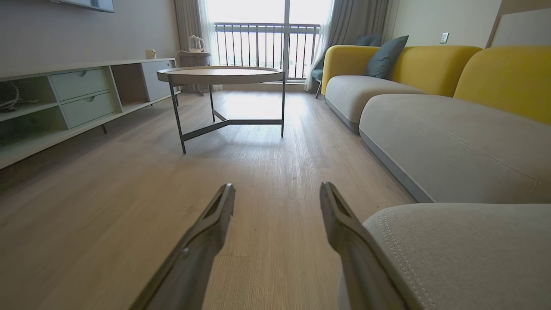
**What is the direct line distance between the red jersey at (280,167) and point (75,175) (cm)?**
not visible

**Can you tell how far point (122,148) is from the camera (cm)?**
139

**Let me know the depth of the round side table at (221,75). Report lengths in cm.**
109

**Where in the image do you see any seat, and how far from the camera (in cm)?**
(456,146), 65 cm

